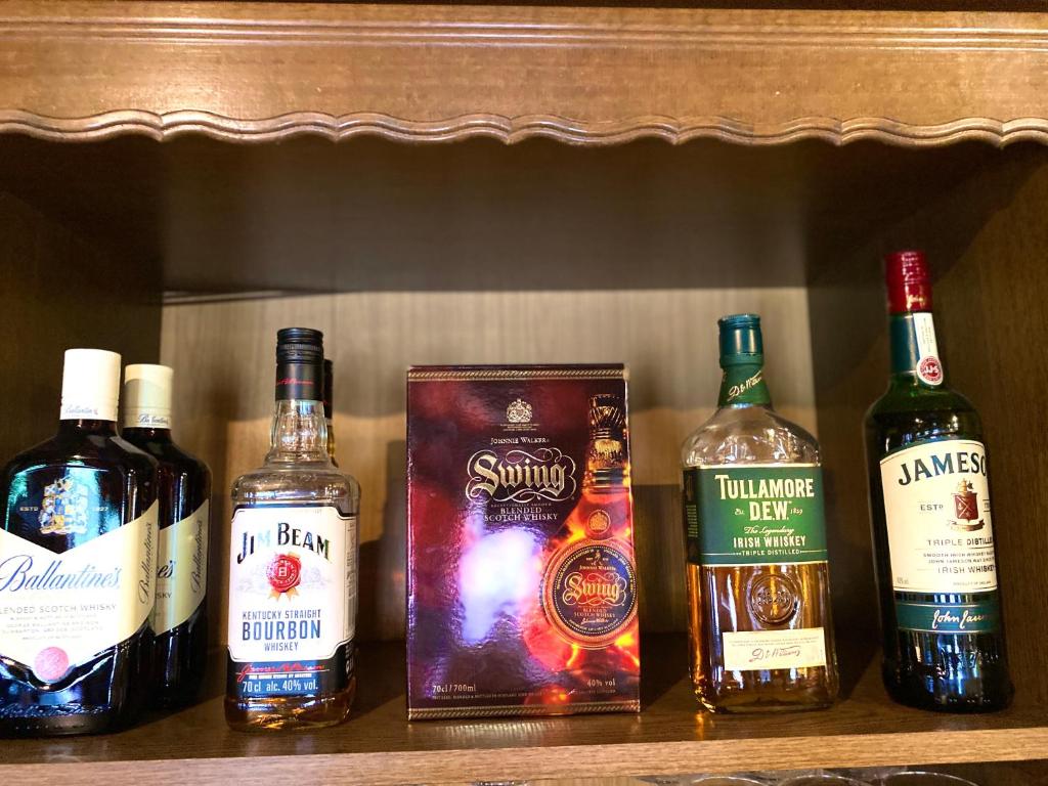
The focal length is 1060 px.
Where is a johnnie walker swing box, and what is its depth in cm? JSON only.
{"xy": [518, 543], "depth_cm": 68.5}
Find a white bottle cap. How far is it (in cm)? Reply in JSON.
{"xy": [90, 385], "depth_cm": 67.5}
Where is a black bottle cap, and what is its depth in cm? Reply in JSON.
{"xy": [300, 363], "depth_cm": 69.3}
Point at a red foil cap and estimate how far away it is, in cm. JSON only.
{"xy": [908, 281], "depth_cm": 71.7}
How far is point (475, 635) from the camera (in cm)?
68.1
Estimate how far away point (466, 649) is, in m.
0.68
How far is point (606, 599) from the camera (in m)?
0.68
